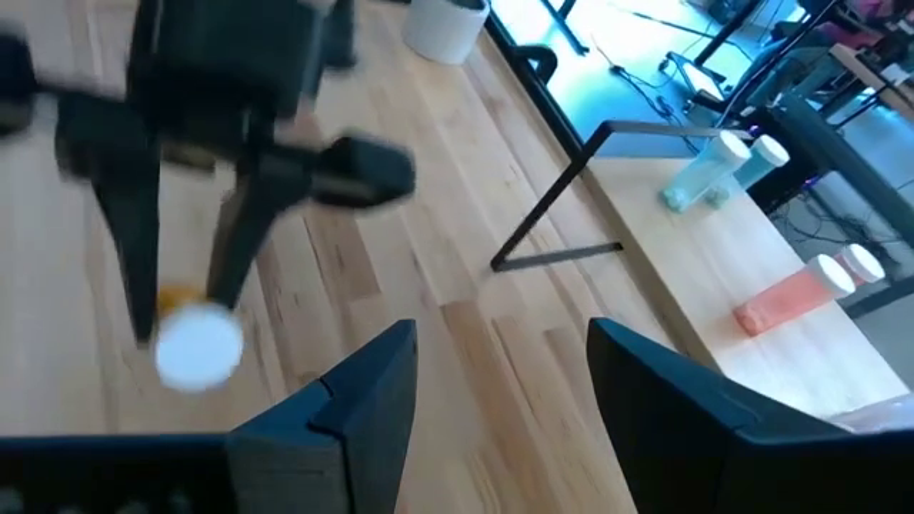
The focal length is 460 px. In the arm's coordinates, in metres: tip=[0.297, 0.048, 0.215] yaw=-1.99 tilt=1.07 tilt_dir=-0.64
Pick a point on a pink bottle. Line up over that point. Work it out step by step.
Pink bottle: at (820, 284)
Where the gripper would land: (340, 507)
Gap right in the picture ≈ 0.222 m
Gap up in the picture ≈ 0.098 m
Picture right, in the arm's axes = (cos(yaw), sin(yaw)) = (cos(-1.99), sin(-1.99)) = (-0.407, -0.913)
Picture up, in the arm's axes = (-sin(yaw), cos(yaw)) = (0.913, -0.407)
Move = gap right · picture right + gap up · picture up = 0.222 · (-0.407, -0.913) + 0.098 · (0.913, -0.407) = (-0.001, -0.243) m
Goal = tip + move = (0.297, 0.048) + (-0.001, -0.243) = (0.296, -0.195) m
Length of the move = √((-0.001)² + (-0.243)²) = 0.243 m
Lined up before the move (within 0.02 m)? 0.243 ≥ 0.02, so no
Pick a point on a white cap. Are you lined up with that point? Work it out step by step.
White cap: at (202, 336)
Where the gripper would land: (340, 507)
Gap right in the picture ≈ -0.075 m
Gap up in the picture ≈ 0.015 m
Picture right, in the arm's axes = (cos(yaw), sin(yaw)) = (cos(-1.99), sin(-1.99)) = (-0.407, -0.913)
Picture up, in the arm's axes = (-sin(yaw), cos(yaw)) = (0.913, -0.407)
Move = gap right · picture right + gap up · picture up = -0.075 · (-0.407, -0.913) + 0.015 · (0.913, -0.407) = (0.044, 0.062) m
Goal = tip + move = (0.297, 0.048) + (0.044, 0.062) = (0.341, 0.110) m
Length of the move = √(0.044² + 0.062²) = 0.076 m
Lined up (within 0.02 m)? 0.076 ≥ 0.02, so no
